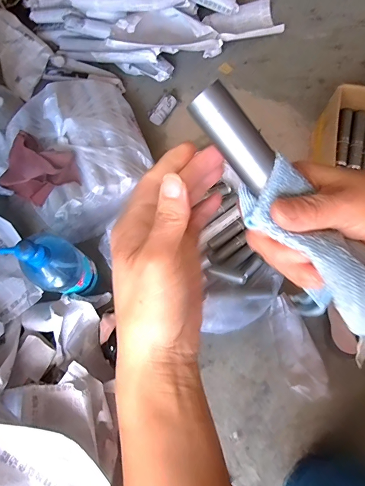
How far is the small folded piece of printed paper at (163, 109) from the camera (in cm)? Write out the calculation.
Endpoints: (174, 96), (152, 123)
Physical span ≈ 8.6 cm
Span in pixels = √((174 - 152)² + (123 - 96)²) = 35 px
Focal length ≈ 340 px
Depth = focal length · physical span / span in pixels = 340 · 8.6 / 35 = 83.5 cm
